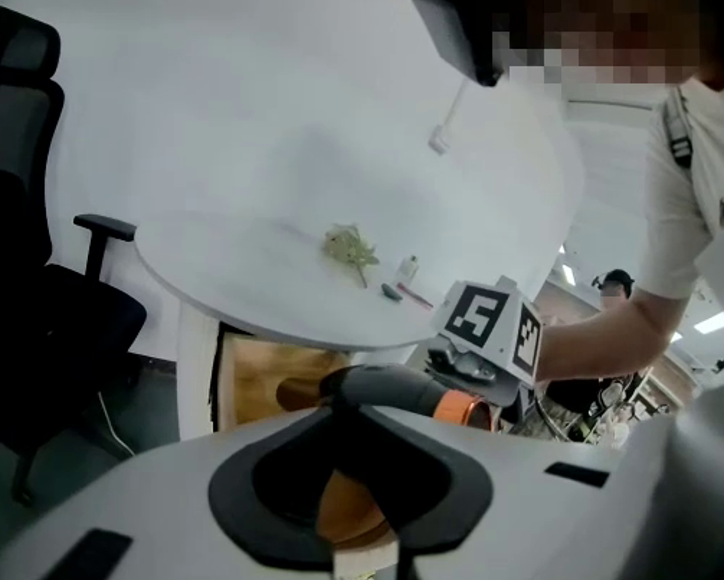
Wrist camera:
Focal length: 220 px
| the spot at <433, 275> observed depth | 110 centimeters |
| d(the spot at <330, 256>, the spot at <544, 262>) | 207 centimeters |
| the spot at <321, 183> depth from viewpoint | 68 centimeters |
